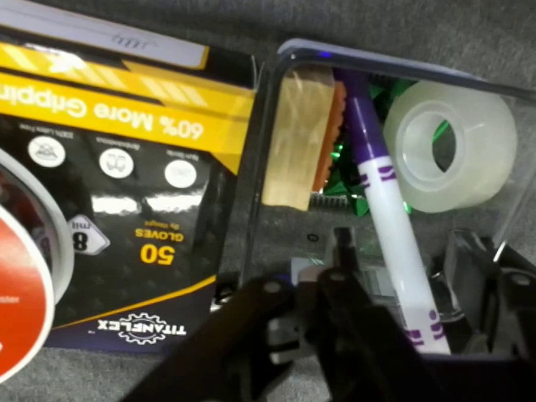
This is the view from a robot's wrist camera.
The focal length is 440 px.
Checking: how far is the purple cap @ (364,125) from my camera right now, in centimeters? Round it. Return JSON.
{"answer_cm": 18}
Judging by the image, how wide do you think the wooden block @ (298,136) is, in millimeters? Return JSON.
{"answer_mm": 19}
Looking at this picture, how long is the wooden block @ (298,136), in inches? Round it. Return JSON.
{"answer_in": 2}
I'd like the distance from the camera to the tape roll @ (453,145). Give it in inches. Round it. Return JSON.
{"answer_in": 7}
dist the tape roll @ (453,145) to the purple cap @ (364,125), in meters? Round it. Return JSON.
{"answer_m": 0.04}
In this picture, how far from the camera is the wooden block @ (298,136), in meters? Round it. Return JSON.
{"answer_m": 0.16}
